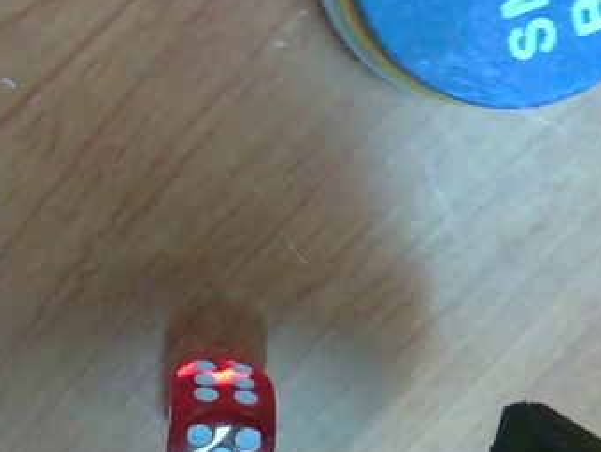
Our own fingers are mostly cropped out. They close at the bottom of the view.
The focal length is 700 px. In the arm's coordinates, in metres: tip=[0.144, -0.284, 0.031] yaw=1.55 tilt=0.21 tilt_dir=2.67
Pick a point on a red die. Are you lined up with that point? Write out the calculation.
Red die: pixel (223, 415)
Spot straight below the gripper: (235, 426)
Error right in the picture ≈ -0.002 m
Error up in the picture ≈ 0.001 m
Picture right, in the arm's axes = (cos(yaw), sin(yaw)) = (cos(1.55), sin(1.55)) = (0.021, 1.000)
Picture up, in the arm's axes = (-sin(yaw), cos(yaw)) = (-1.000, 0.021)
Move = error right × picture right + error up × picture up = -0.002 × (0.021, 1.000) + 0.001 × (-1.000, 0.021) = (-0.001, -0.002) m
New position = tip + move = (0.144, -0.284) + (-0.001, -0.002) = (0.143, -0.286) m
Distance to move = √((-0.001)² + (-0.002)²) = 0.002 m
Lined up (within 0.02 m)? 0.002 < 0.02, so yes
